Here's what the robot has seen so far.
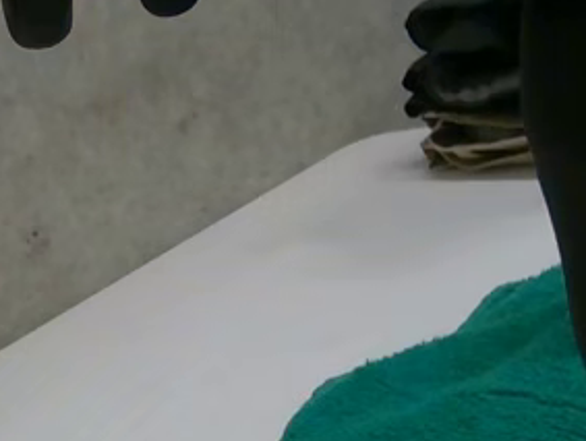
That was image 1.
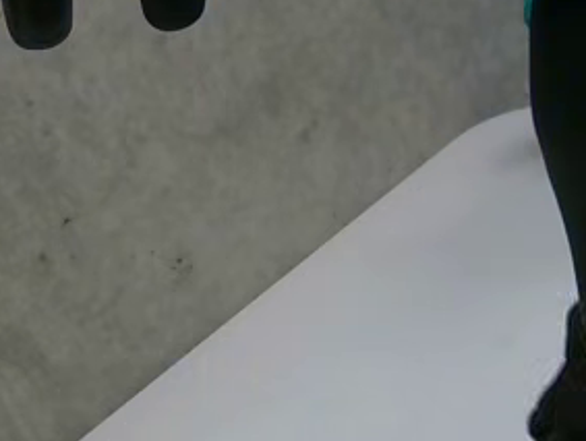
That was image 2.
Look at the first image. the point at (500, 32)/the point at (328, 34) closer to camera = point at (500, 32)
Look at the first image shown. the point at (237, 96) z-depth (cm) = 89.5
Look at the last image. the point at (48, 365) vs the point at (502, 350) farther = point at (48, 365)
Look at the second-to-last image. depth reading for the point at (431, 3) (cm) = 71.3
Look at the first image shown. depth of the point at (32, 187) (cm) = 72.8
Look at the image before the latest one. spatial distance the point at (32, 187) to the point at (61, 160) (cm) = 3.9
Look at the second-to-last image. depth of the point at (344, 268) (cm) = 59.0
